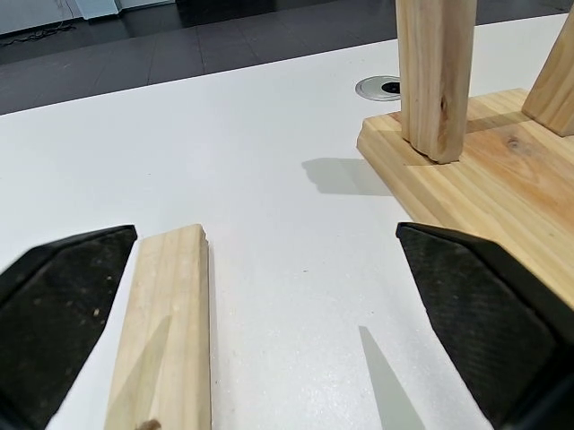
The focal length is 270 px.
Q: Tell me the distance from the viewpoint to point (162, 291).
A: 0.140 m
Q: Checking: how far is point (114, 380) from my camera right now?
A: 0.114 m
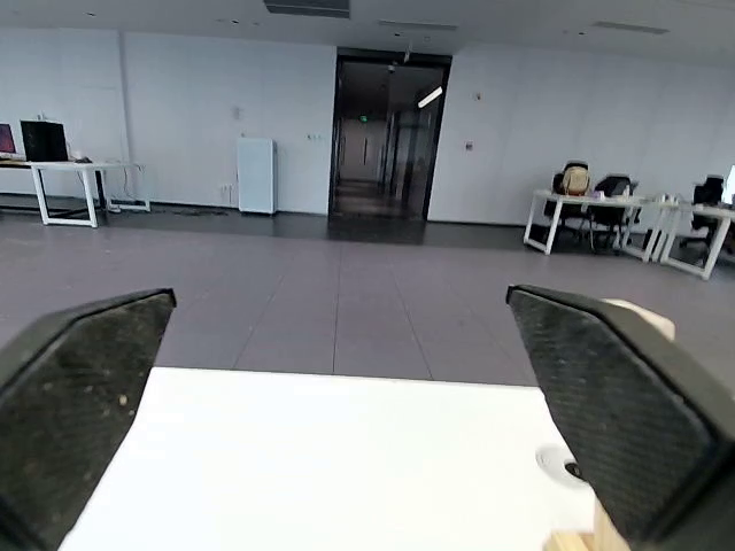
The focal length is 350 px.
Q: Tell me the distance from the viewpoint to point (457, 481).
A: 0.358 m
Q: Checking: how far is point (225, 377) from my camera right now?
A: 0.494 m
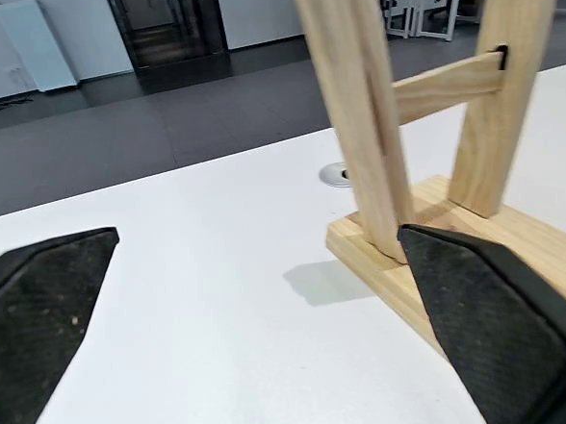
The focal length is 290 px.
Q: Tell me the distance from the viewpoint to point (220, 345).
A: 0.217 m
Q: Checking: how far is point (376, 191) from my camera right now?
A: 0.202 m
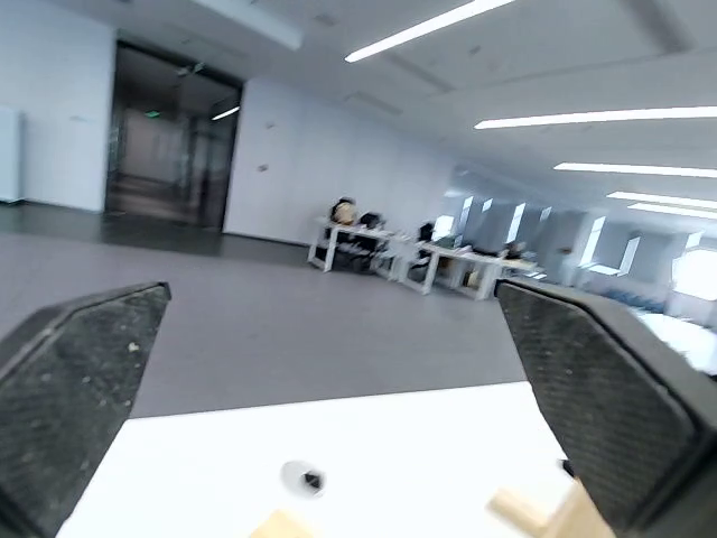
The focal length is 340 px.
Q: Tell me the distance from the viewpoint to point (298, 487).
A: 0.420 m
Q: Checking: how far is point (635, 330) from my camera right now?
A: 0.060 m
